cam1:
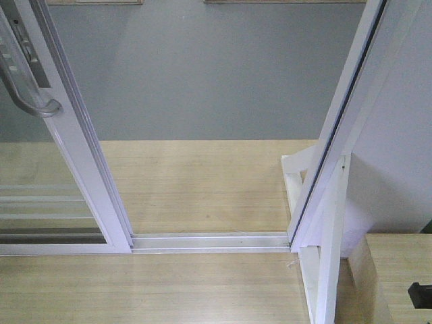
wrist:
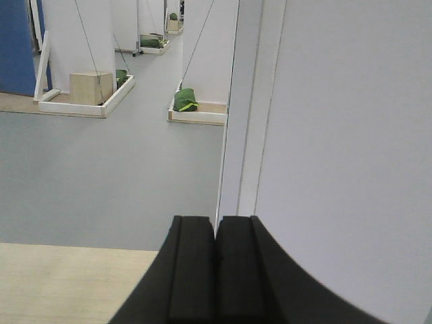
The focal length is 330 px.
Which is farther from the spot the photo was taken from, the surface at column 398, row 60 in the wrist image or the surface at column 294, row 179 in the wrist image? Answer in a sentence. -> Looking at the surface at column 398, row 60 in the wrist image and the surface at column 294, row 179 in the wrist image, the one further back is the surface at column 294, row 179 in the wrist image.
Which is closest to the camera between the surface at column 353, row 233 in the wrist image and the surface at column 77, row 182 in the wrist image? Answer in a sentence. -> The surface at column 353, row 233 in the wrist image and the surface at column 77, row 182 in the wrist image differ in depth, and the closer of them is the surface at column 353, row 233 in the wrist image.
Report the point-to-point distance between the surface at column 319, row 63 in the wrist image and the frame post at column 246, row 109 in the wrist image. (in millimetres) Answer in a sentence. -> The straight-line distance between the surface at column 319, row 63 in the wrist image and the frame post at column 246, row 109 in the wrist image is 120 millimetres.
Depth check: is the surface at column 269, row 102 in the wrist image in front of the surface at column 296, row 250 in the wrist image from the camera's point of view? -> Yes
